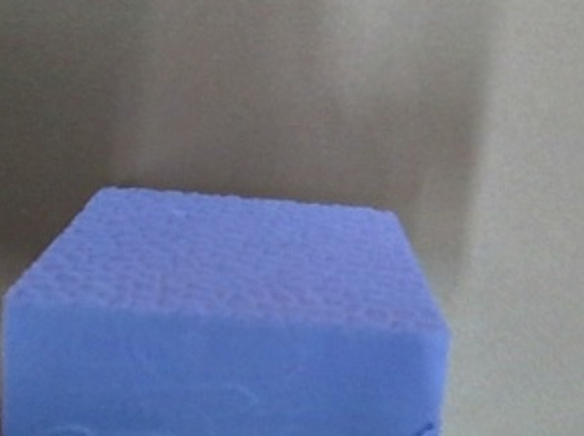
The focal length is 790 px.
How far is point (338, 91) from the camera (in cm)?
15.9
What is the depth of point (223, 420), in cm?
10.6
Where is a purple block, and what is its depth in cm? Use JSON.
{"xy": [225, 364], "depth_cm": 10.4}
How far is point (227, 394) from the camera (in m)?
0.10
